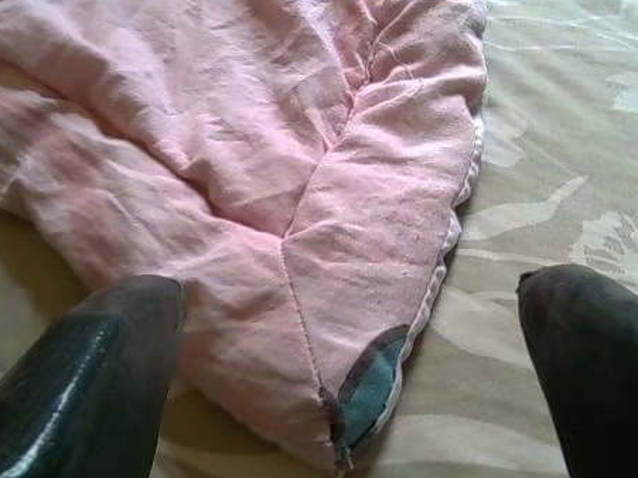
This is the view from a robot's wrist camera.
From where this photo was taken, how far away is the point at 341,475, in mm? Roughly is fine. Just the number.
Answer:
153
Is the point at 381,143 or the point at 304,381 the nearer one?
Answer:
point at 304,381
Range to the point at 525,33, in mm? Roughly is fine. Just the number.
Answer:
256
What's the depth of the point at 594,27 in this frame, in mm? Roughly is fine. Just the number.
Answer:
261
